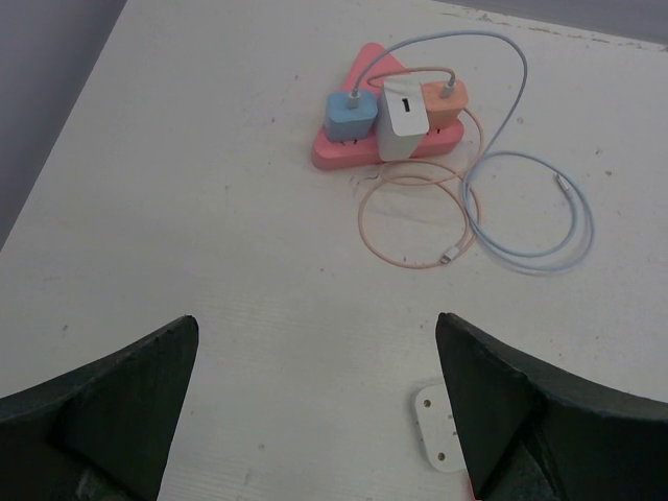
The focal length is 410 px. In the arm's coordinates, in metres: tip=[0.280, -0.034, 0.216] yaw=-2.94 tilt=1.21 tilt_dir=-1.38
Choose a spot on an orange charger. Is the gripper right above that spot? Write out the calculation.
Orange charger: at (444, 110)
Going straight down, the gripper lands at: (315, 371)
Error right in the image ≈ 0.107 m
Error up in the image ≈ 0.215 m
Image right, in the arm's axes = (cos(yaw), sin(yaw)) = (cos(-2.94), sin(-2.94)) = (-0.980, -0.200)
Image up, in the arm's axes = (-sin(yaw), cos(yaw)) = (0.200, -0.980)
Move = error right × image right + error up × image up = 0.107 × (-0.980, -0.200) + 0.215 × (0.200, -0.980) = (-0.062, -0.232) m
New position = tip + move = (0.280, -0.034) + (-0.062, -0.232) = (0.218, -0.266) m
Length of the move = √((-0.062)² + (-0.232)²) = 0.240 m
Lined up (within 0.02 m)? 0.240 ≥ 0.02, so no
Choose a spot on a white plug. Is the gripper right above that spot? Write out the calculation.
White plug: at (402, 125)
Going straight down, the gripper lands at: (315, 371)
Error right in the image ≈ 0.065 m
Error up in the image ≈ 0.186 m
Image right, in the arm's axes = (cos(yaw), sin(yaw)) = (cos(-2.94), sin(-2.94)) = (-0.980, -0.200)
Image up, in the arm's axes = (-sin(yaw), cos(yaw)) = (0.200, -0.980)
Move = error right × image right + error up × image up = 0.065 × (-0.980, -0.200) + 0.186 × (0.200, -0.980) = (-0.027, -0.195) m
New position = tip + move = (0.280, -0.034) + (-0.027, -0.195) = (0.253, -0.229) m
Length of the move = √((-0.027)² + (-0.195)²) = 0.197 m
Lined up (within 0.02 m)? 0.197 ≥ 0.02, so no
